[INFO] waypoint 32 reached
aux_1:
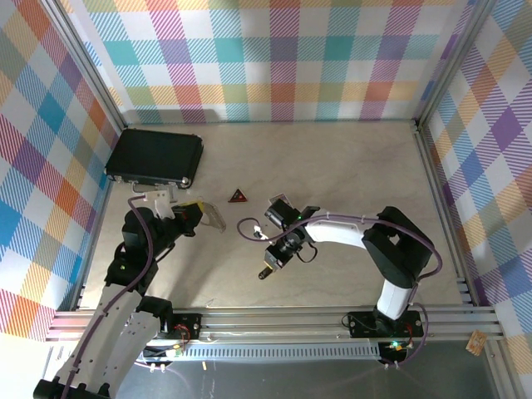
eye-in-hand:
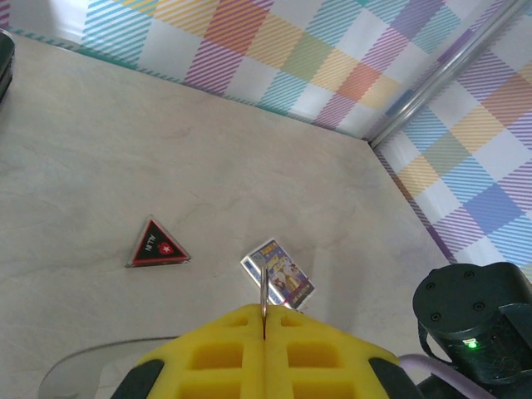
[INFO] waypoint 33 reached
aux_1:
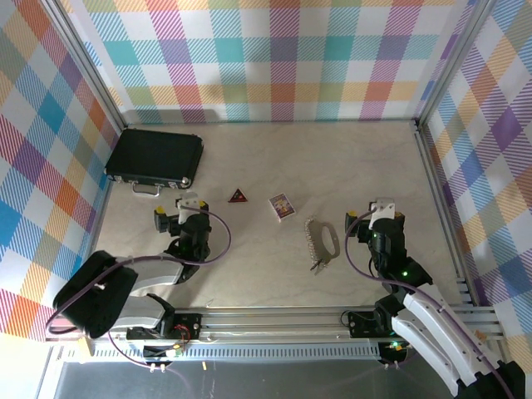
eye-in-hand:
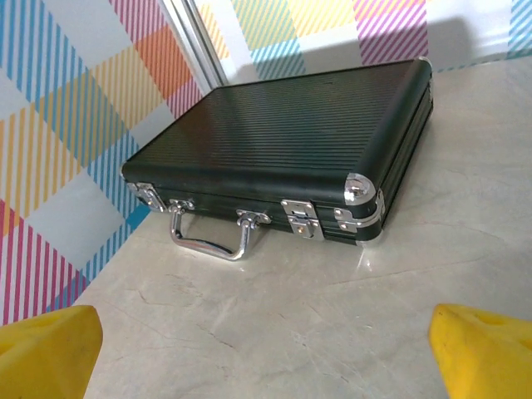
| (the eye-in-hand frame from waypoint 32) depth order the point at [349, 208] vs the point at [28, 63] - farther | The point at [349, 208] |
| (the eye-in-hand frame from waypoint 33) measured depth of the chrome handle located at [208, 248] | 30.1 centimetres |
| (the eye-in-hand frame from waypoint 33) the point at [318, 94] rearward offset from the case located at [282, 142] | 5.2 centimetres |
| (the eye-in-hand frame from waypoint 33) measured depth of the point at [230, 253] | 28.7 centimetres |
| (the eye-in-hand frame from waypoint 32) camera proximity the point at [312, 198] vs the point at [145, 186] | The point at [145, 186] |
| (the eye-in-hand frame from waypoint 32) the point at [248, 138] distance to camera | 59.0 centimetres |
